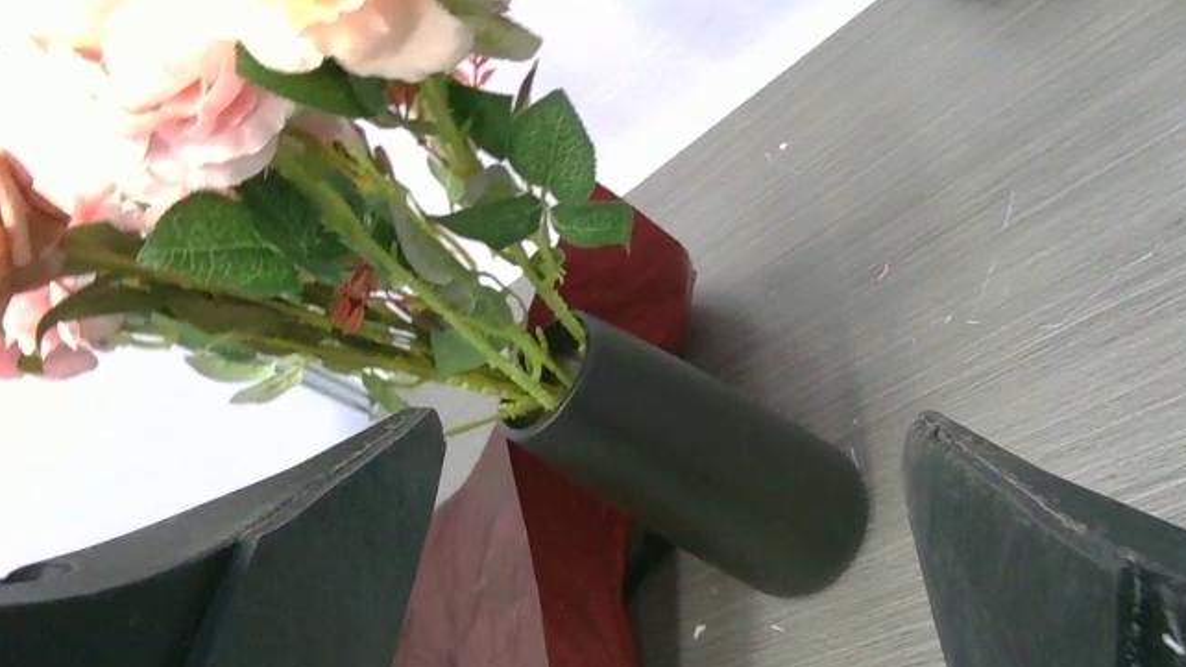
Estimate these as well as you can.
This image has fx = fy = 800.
To end up at the vase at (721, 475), does the bouquet have to move farther from the camera or closer to it?
=> farther
Holding the camera still, in which sideways direction must the bouquet be moved to be centred in the image?
=> right
Horizontally in the image, is the vase on the left or the right of the bouquet?
=> right
In the image, should the vase move up or down to reach the bouquet?
=> up
With fingers that open to 4.5 centimeters, is the vase too wide for the gripper to close around it? (yes/no)
=> yes
